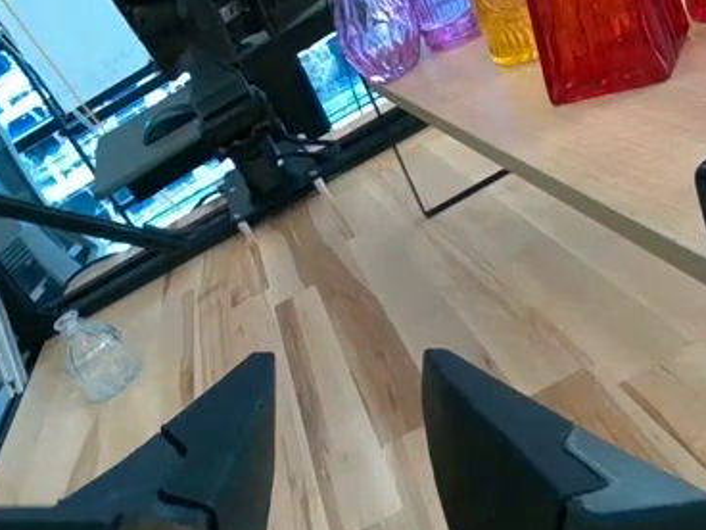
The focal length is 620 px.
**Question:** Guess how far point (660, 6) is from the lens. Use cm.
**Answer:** Depth: 28.0 cm.

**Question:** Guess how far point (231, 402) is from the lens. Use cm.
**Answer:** Depth: 8.2 cm.

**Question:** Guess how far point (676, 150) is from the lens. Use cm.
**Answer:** Depth: 23.4 cm.

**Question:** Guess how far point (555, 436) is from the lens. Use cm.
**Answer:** Depth: 7.5 cm.

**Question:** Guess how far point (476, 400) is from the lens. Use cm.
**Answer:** Depth: 8.5 cm.

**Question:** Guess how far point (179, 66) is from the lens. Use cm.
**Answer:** Depth: 52.4 cm.

